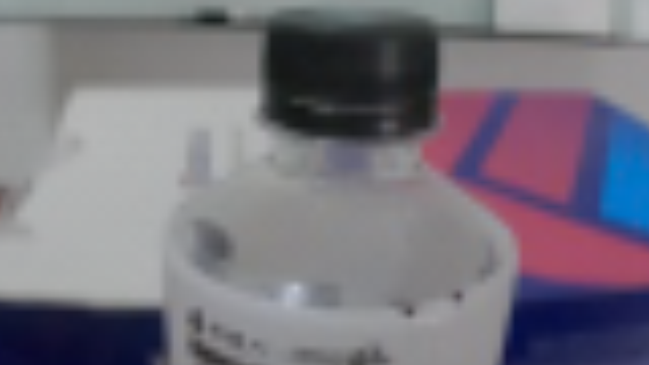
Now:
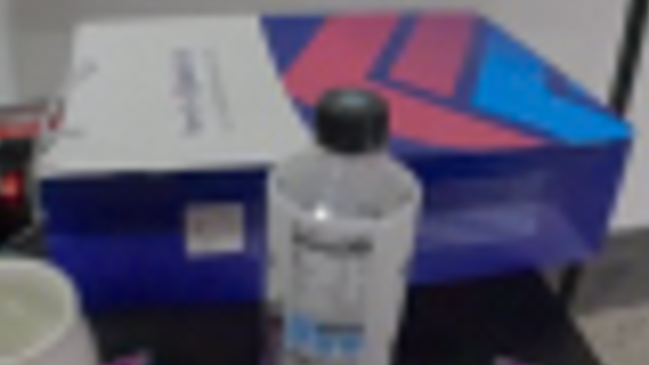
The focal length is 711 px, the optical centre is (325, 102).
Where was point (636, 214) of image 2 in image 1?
out of view
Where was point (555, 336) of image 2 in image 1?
out of view
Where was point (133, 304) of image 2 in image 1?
out of view
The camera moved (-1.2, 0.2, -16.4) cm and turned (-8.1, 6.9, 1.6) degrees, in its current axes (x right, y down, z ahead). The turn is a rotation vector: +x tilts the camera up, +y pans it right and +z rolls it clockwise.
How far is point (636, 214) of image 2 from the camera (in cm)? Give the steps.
Same point in image 1: out of view, so can't triangulate
Estimated depth ≈ 184.2 cm
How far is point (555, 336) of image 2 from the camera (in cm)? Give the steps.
Same point in image 1: out of view, so can't triangulate
Estimated depth ≈ 44.0 cm
